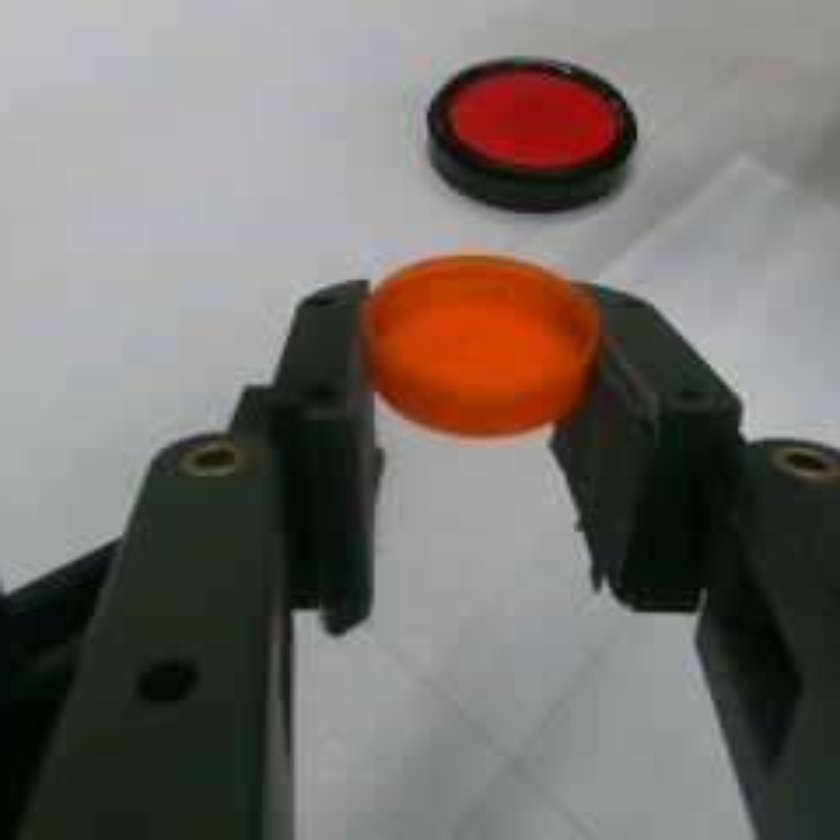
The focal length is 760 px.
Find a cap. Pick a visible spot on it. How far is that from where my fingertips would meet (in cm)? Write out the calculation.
Where the fingertips would meet: pixel (450, 387), depth ≈ 10.8 cm
Cap: pixel (533, 131), depth ≈ 24.7 cm
Forward = object depth - fingertip depth = 24.7 - 10.8 = 13.9 cm
Right of the fingertips ≈ 3.3 cm
Down from the fingertips ≈ -9.0 cm
Distance = √(forward² + right² + down²) = √(13.9² + 3.3² + (-9.0)²) = 16.9 cm
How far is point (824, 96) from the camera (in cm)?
28.2
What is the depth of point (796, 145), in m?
0.27
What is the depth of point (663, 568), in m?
0.09
